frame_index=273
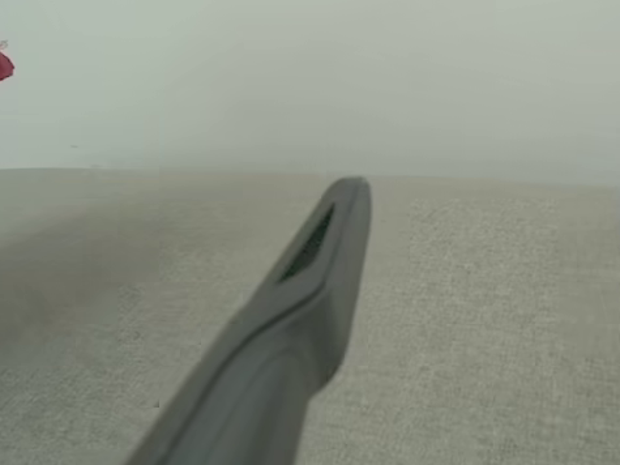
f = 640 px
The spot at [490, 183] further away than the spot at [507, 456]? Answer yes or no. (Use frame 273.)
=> yes
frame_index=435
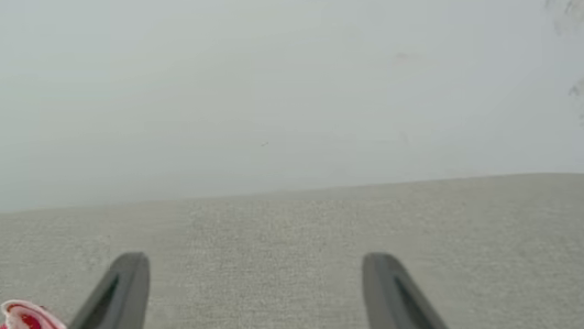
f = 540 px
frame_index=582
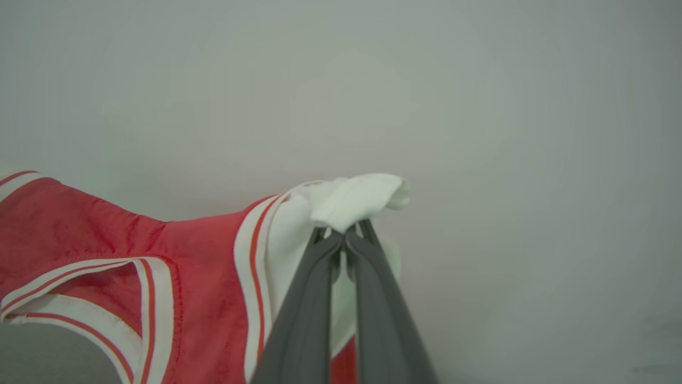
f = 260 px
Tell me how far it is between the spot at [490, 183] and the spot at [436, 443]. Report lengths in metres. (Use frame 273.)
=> approximately 0.248 meters
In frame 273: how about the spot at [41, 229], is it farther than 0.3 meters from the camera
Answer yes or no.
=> yes
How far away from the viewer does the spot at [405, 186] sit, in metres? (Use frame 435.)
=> approximately 0.505 meters
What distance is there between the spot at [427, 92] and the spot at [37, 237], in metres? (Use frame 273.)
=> approximately 0.354 meters
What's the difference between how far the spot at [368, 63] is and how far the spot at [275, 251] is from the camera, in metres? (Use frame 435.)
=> approximately 0.241 meters
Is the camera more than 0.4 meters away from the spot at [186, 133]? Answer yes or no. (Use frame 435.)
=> yes
